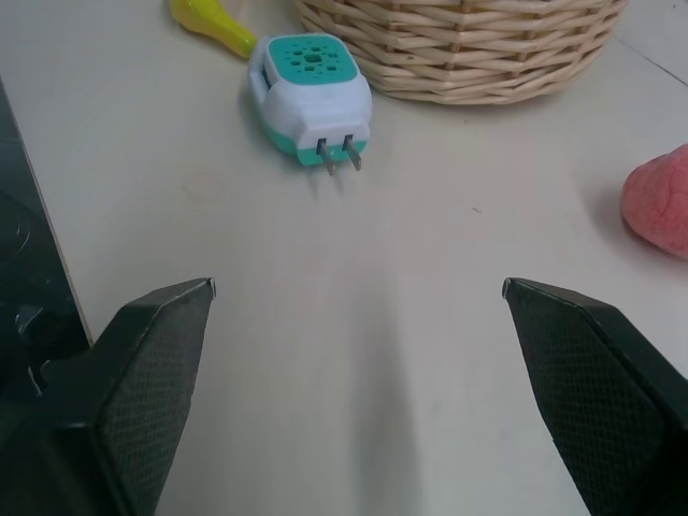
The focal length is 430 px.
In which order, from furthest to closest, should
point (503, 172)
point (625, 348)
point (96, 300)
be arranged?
point (503, 172), point (96, 300), point (625, 348)

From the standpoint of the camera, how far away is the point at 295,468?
133 mm

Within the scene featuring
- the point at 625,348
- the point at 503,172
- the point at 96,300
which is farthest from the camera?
the point at 503,172

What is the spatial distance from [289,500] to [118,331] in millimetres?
89

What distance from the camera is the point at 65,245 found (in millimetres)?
168

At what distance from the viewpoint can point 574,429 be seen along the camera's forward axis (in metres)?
0.074

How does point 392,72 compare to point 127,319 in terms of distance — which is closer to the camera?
point 127,319

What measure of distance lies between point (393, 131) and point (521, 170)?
2.78 inches

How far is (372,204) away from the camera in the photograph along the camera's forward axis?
19.8cm

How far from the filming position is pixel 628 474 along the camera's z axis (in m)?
0.061

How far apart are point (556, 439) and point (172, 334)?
75mm

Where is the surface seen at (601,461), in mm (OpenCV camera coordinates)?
(42, 33, 67)

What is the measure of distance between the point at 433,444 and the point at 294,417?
48 mm

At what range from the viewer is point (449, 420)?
148 mm

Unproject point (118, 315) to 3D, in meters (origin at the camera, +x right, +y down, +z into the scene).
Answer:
(-0.037, 0.010, 0.071)

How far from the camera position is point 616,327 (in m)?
0.069

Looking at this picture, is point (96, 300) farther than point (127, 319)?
Yes

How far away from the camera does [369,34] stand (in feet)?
0.727

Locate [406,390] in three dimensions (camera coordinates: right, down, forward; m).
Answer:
(0.025, 0.048, 0.152)

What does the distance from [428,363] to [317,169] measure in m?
0.104

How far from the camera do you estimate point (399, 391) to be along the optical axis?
0.497 ft

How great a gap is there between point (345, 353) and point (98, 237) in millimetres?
109
